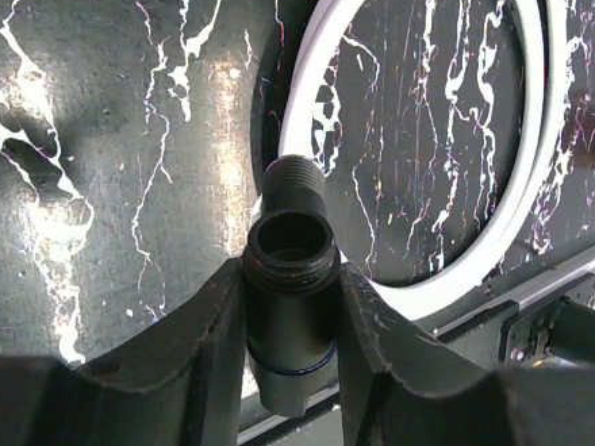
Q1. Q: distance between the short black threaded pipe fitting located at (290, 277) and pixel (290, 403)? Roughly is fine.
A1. around 2in

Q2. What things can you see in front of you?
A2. A dark threaded fitting between black gripper fingers, a coiled white hose, a dark surface with white veins, and a grey edged object at the lower right.

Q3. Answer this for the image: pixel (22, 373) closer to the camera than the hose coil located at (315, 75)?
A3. yes

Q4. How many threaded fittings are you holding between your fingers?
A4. one

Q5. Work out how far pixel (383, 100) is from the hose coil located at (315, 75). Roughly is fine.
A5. around 3in

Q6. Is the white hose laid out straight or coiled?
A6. coiled

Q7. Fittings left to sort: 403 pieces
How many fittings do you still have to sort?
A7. 403 pieces

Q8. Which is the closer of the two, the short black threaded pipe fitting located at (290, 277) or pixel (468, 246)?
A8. the short black threaded pipe fitting located at (290, 277)

